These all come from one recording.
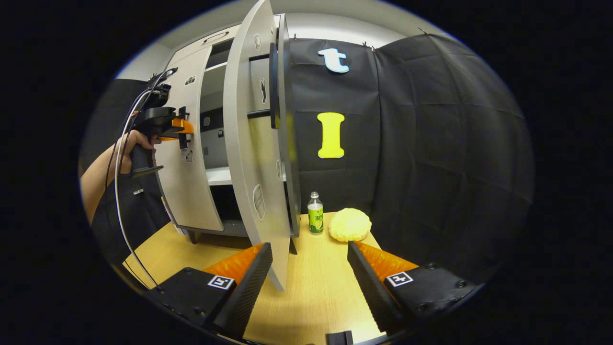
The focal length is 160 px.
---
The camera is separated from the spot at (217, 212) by 42.1 cm.
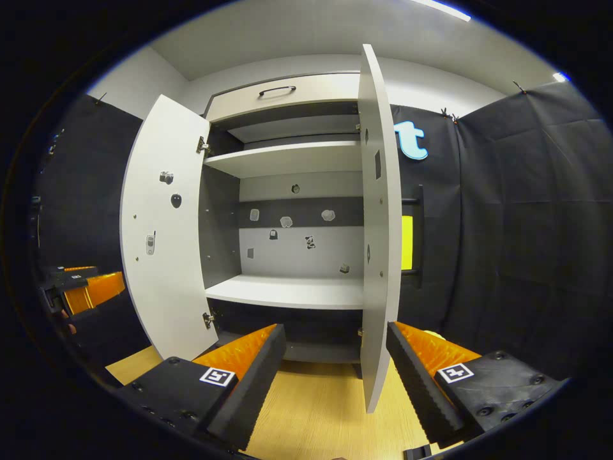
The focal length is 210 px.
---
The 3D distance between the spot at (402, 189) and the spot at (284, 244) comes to 52.0 cm.
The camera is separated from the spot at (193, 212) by 52.3 cm.
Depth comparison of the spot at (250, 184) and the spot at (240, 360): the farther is the spot at (250, 184).
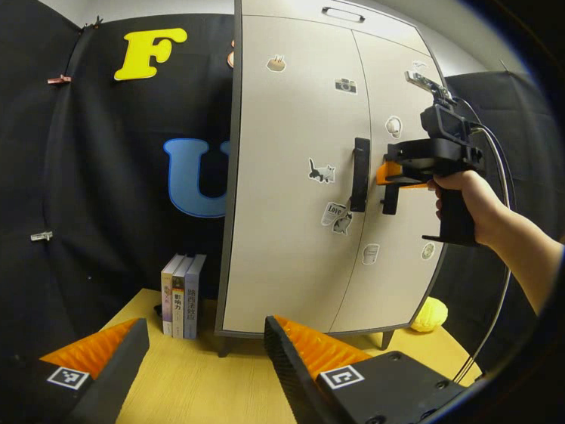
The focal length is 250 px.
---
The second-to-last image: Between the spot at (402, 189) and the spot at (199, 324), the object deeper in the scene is the spot at (402, 189).
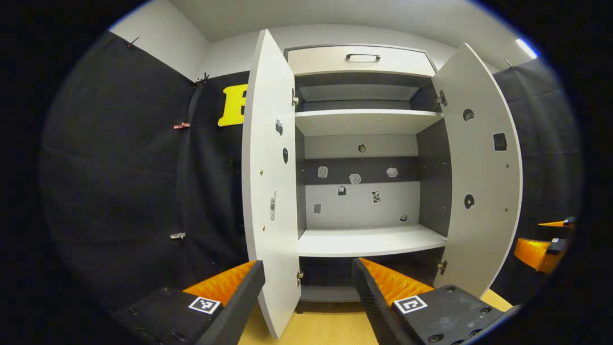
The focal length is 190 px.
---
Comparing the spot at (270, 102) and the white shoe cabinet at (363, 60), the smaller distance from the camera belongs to the spot at (270, 102).
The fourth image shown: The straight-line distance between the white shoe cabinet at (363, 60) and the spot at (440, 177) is 50.1 cm.
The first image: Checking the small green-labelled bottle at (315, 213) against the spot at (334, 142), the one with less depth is the small green-labelled bottle at (315, 213).
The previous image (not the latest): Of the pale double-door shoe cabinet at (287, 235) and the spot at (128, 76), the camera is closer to the pale double-door shoe cabinet at (287, 235).
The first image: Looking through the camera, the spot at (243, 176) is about 12.6 cm away.
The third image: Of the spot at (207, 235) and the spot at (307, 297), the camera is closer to the spot at (307, 297).
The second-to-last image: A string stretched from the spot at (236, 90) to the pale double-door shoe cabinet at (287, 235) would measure 32.8 cm.
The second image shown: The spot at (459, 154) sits 72.8 cm from the camera.
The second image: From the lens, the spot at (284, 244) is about 75.4 cm away.
